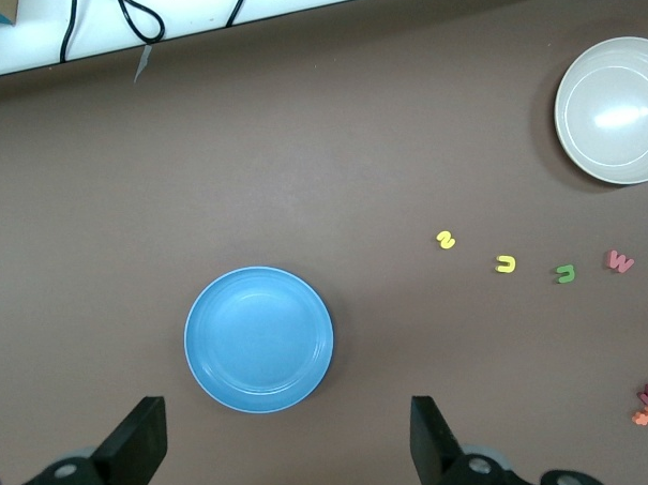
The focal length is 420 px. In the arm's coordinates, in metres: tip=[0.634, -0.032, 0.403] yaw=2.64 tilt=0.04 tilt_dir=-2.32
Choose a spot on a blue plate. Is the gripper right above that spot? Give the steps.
Blue plate: pixel (259, 338)
Going straight down, the gripper lands at: (306, 277)
Offset right in the image ≈ -0.066 m
Offset up in the image ≈ -0.081 m
Image right, in the arm's axes = (cos(yaw), sin(yaw)) = (cos(2.64), sin(2.64)) = (-0.877, 0.481)
Image up, in the arm's axes = (-sin(yaw), cos(yaw)) = (-0.481, -0.877)
Move = offset right · image right + offset up · image up = -0.066 · (-0.877, 0.481) + (-0.081) · (-0.481, -0.877) = (0.097, 0.039) m
New position = tip + move = (0.634, -0.032) + (0.097, 0.039) = (0.731, 0.007) m
Distance to move = √(0.097² + 0.039²) = 0.105 m
Lined up (within 0.02 m)? 0.105 ≥ 0.02, so no
